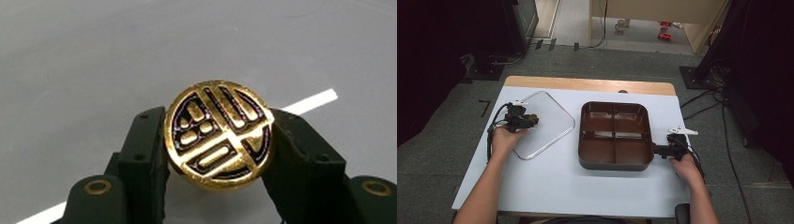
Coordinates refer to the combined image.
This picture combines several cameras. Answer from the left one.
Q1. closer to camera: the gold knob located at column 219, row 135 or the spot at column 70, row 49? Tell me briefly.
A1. The gold knob located at column 219, row 135 is closer to the camera.

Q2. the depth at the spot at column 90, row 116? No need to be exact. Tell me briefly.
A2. That's 13 cm.

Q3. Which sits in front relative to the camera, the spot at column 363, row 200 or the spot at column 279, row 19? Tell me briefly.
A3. The spot at column 363, row 200, it seems.

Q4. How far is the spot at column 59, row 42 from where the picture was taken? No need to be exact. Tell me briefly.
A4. Depth: 14 cm.

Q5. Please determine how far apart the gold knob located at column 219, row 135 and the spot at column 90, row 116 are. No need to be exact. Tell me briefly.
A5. About 7 cm apart.

